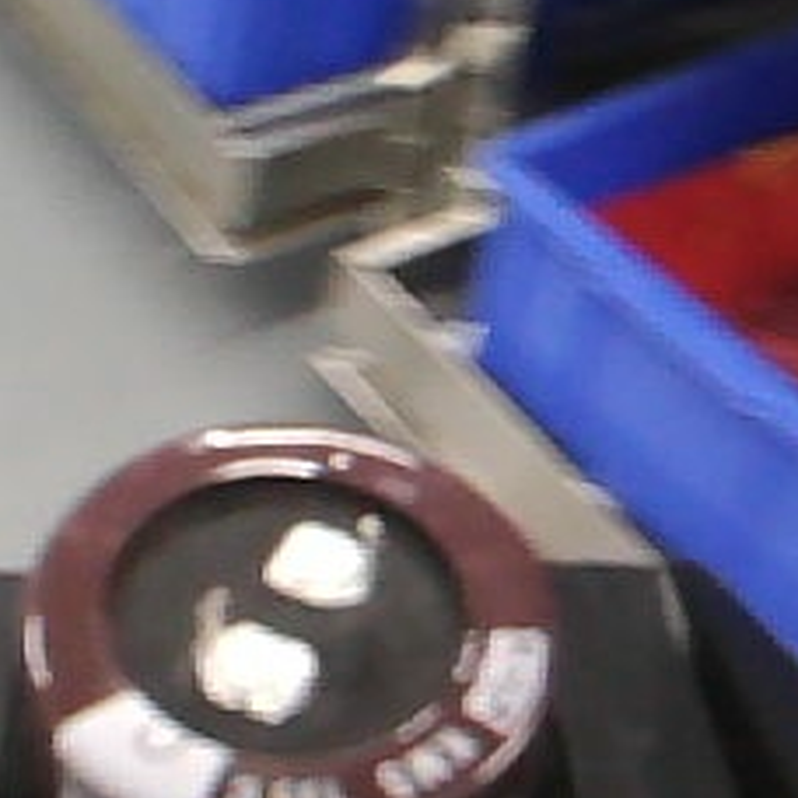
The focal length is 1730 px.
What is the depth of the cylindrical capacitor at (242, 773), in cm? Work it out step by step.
Real span ≈ 2.8 cm
Endpoints: (50, 773), (530, 773)
Span in pixels = 530 - 50 = 480 px
Depth = focal length × real span / span in pixels = 1730 × 2.8 / 480 = 10.1 cm
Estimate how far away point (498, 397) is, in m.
1.047
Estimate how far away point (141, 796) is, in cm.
9.8
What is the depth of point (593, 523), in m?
1.029
